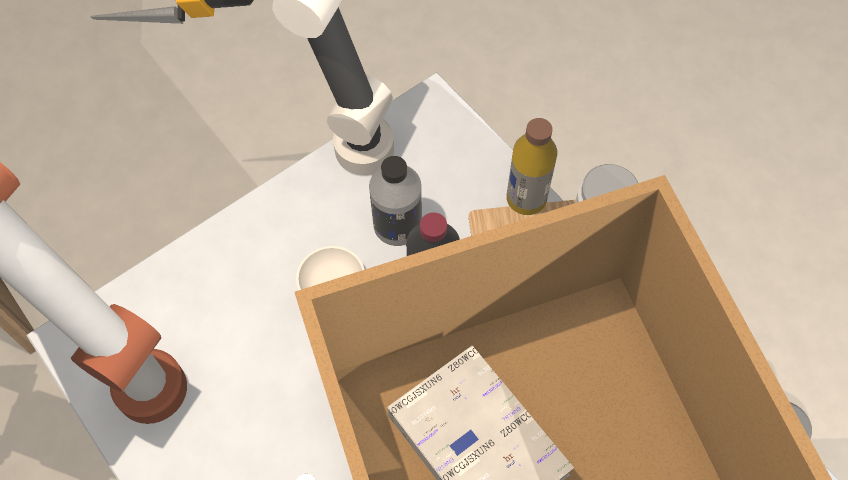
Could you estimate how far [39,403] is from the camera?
198.2 cm

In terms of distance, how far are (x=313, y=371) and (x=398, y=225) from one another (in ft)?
0.66

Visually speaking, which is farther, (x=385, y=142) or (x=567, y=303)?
(x=385, y=142)

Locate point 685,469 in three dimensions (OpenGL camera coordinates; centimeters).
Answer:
(29.4, -25.8, -104.3)

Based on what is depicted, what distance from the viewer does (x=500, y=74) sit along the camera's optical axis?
2.37m

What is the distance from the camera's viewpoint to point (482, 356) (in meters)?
1.11

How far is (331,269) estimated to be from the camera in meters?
1.16

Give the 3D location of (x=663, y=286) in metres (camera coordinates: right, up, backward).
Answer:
(0.264, -0.051, -1.026)

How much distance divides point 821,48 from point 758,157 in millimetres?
397

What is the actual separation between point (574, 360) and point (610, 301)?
0.09 m

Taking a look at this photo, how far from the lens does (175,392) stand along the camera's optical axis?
1.06 m

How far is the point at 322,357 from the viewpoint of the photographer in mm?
877

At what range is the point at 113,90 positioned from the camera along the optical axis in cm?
235.7

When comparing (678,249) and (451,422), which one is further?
(451,422)

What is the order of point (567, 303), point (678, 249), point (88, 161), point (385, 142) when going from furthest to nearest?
point (88, 161), point (385, 142), point (567, 303), point (678, 249)

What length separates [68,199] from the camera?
2212 millimetres

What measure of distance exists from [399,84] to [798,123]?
1.00 m
